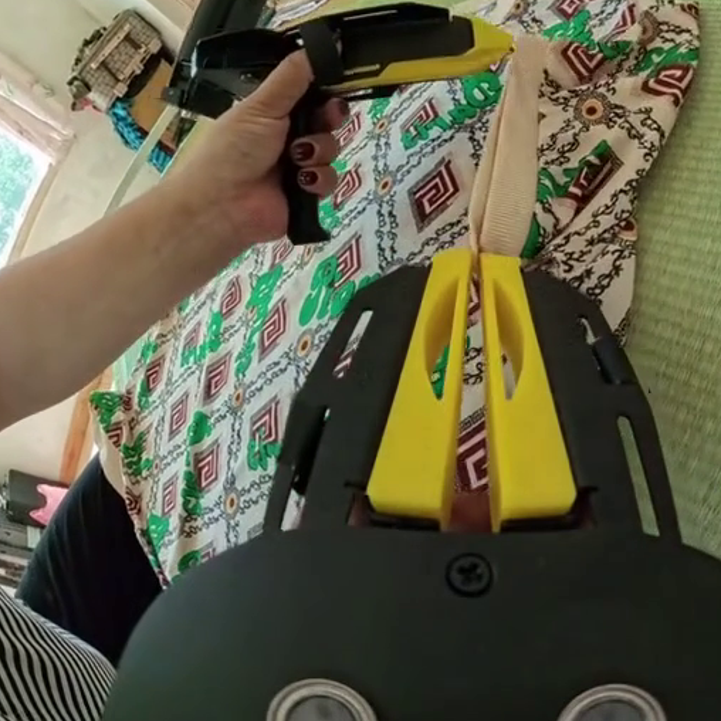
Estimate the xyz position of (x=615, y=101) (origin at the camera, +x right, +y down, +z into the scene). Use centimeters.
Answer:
(13.8, -14.3, 15.8)

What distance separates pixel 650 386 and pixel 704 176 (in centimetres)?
10.5

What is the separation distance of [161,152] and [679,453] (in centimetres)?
310.6

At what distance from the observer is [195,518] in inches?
13.56

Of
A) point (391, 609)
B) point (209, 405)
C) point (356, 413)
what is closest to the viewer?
point (391, 609)

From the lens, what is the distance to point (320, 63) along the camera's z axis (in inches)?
5.79

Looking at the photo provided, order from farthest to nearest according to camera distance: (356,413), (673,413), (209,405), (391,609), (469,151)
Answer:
(209,405)
(469,151)
(673,413)
(356,413)
(391,609)

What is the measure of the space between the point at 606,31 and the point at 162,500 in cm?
57.7

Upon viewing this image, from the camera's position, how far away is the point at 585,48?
0.175 metres

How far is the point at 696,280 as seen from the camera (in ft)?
0.401

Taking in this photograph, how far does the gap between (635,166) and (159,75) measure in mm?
2854

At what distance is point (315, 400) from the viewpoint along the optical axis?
83mm

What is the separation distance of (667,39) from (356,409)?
27.4 cm

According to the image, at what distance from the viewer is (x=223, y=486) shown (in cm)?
32.5

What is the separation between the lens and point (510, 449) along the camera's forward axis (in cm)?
6.8

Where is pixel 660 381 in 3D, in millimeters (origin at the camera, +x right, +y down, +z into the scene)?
(116, 14, 128)

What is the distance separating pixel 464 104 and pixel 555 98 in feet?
0.269

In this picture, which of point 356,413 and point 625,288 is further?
point 625,288

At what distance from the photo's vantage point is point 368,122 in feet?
1.116

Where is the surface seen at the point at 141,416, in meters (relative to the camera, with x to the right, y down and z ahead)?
(-0.287, 0.082, 0.499)

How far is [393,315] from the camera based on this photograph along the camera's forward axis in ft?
0.308

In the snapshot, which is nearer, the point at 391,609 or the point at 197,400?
the point at 391,609
